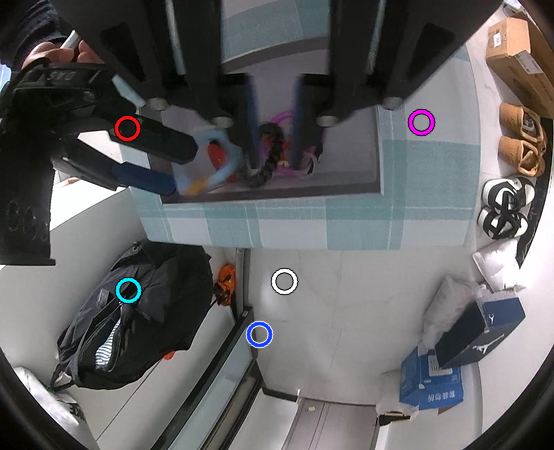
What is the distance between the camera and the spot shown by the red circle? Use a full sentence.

The spot shown by the red circle has a depth from the camera of 8.2 centimetres.

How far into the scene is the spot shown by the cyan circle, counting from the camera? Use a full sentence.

The estimated depth of the spot shown by the cyan circle from the camera is 32.6 centimetres.

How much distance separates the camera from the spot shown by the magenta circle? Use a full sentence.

Looking through the camera, the spot shown by the magenta circle is about 13.0 centimetres away.

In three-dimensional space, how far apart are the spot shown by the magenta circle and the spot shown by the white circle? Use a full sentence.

Taking depth into account, the spot shown by the magenta circle and the spot shown by the white circle are 80.0 centimetres apart.

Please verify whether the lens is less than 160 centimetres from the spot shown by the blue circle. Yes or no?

Yes.

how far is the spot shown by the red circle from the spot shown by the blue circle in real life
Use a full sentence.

As the crow flies, the spot shown by the blue circle to the spot shown by the red circle is 126.4 centimetres.

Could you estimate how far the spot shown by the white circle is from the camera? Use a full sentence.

From the look of it, the spot shown by the white circle is 84.4 centimetres from the camera.

